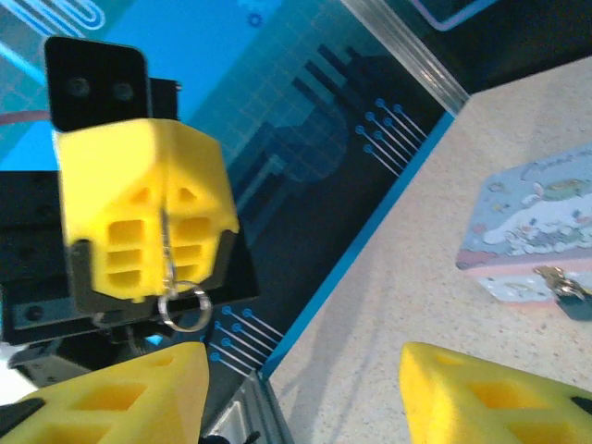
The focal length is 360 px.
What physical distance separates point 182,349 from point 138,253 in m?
0.04

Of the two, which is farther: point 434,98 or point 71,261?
point 434,98

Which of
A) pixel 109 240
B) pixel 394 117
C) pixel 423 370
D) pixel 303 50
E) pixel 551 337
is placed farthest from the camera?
pixel 394 117

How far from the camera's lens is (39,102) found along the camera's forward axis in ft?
2.03

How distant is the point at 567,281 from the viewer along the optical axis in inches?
11.53

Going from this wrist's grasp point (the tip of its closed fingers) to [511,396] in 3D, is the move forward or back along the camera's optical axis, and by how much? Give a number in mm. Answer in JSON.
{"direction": "back", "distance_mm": 23}

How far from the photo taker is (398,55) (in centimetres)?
77.4

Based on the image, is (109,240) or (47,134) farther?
(47,134)

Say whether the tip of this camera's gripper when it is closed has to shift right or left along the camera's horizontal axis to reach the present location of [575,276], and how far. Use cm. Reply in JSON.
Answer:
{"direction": "right", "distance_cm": 22.0}

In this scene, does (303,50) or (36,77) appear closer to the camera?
(36,77)

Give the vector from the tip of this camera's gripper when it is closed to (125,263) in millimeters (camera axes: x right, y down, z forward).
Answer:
(-55, -23, 20)

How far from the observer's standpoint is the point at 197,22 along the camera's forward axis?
672mm

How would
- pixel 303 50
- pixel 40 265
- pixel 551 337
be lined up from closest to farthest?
pixel 40 265
pixel 551 337
pixel 303 50

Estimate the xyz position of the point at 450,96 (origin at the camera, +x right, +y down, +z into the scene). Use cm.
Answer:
(33.9, -28.7, 79.8)

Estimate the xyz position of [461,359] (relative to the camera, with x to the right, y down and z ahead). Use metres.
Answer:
(0.036, 0.029, 0.079)

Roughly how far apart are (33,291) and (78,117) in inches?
3.04

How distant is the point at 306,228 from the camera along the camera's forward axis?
0.77m

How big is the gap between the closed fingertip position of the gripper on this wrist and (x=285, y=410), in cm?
55.8

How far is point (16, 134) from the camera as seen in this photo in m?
0.61

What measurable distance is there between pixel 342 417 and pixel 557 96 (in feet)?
1.80

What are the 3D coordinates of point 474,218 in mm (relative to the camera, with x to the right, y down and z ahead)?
(191, -8, 388)

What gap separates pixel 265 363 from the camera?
761 mm

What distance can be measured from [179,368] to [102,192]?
51mm

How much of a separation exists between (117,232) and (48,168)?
2.142ft

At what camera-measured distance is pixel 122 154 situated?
0.315 ft

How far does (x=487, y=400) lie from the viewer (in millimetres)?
73

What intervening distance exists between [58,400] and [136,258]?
0.06 meters
